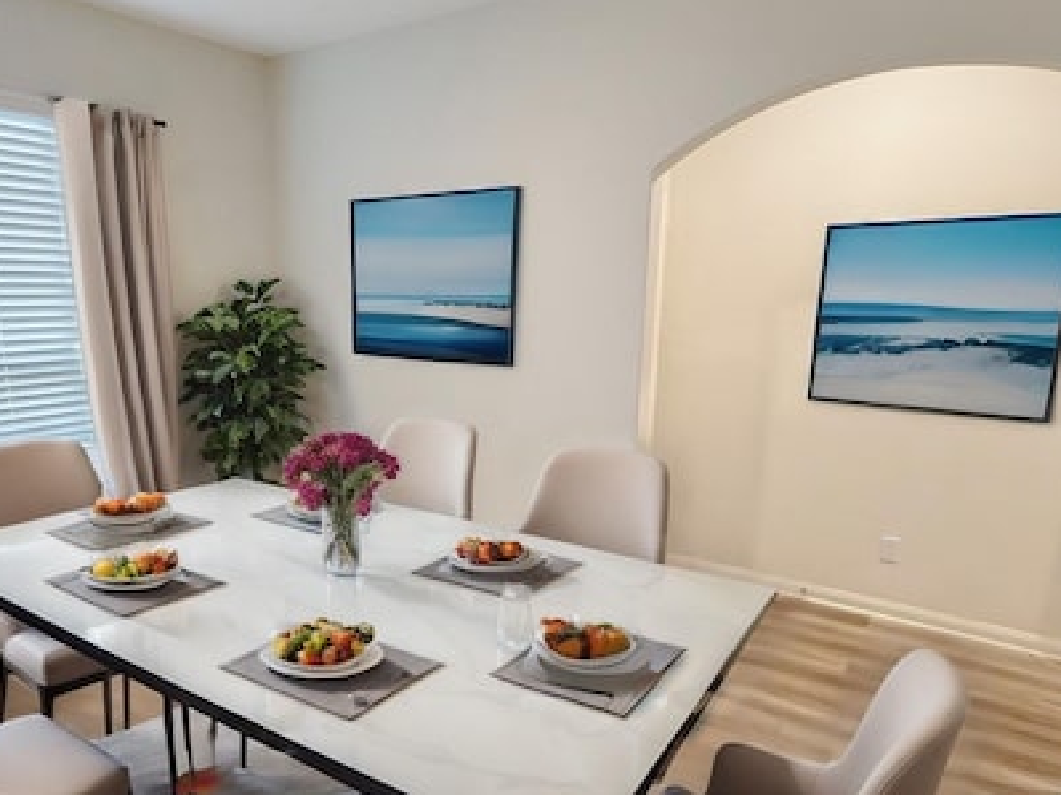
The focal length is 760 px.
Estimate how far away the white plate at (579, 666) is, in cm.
137.4
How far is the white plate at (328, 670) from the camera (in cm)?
137.1
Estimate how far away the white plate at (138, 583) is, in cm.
172.8
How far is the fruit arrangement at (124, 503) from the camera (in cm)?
219.7
